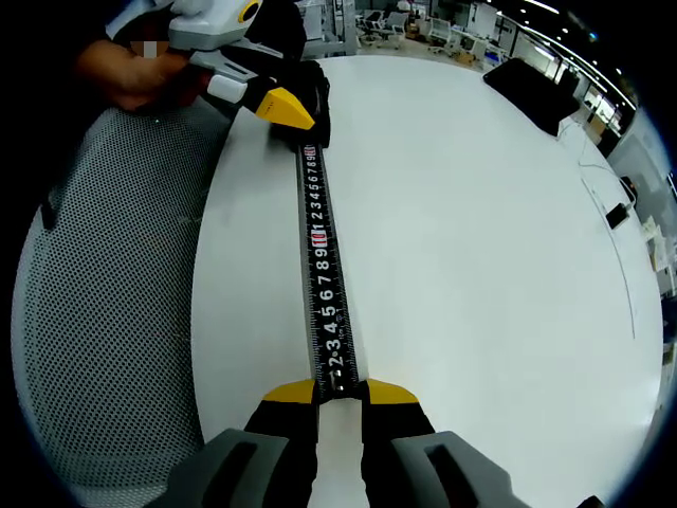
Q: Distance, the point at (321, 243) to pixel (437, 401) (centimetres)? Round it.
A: 13
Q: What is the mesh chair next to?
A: The mesh chair is next to the white table.
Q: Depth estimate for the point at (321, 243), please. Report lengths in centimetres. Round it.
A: 14
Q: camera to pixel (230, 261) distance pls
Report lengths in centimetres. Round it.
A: 16
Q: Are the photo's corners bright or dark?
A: Dark.
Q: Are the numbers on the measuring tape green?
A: No, they're mostly white.
